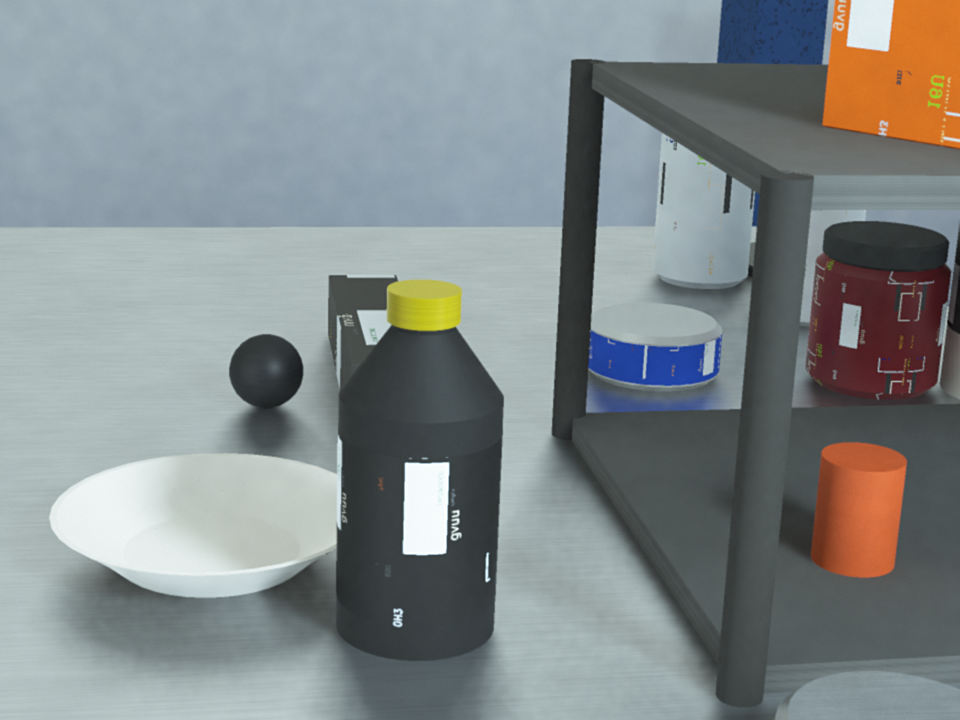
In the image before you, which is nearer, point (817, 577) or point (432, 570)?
point (432, 570)

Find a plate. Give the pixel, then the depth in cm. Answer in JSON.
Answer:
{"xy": [202, 521], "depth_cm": 80.7}

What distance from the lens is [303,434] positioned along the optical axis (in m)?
0.939

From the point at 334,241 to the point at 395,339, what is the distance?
0.714 metres

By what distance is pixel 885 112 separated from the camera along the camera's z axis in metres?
0.693

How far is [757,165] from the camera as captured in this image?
25.17 inches

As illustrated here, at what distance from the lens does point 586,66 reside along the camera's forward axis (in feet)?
2.900

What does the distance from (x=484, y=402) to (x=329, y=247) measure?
0.702m

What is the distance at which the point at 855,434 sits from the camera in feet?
3.067

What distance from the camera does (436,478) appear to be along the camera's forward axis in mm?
666

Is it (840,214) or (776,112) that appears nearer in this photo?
(776,112)

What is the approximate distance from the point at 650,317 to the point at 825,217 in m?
0.175

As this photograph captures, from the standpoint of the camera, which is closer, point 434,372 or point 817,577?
point 434,372

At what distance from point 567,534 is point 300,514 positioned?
0.129 meters

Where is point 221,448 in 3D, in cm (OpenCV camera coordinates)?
(-14.0, 4.8, 91.3)

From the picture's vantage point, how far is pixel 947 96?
672mm

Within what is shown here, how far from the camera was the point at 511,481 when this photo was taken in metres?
0.883

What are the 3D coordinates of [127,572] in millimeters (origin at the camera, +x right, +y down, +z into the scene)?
(-150, 90, 719)

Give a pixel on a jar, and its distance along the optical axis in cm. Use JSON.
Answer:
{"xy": [700, 222], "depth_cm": 125.4}
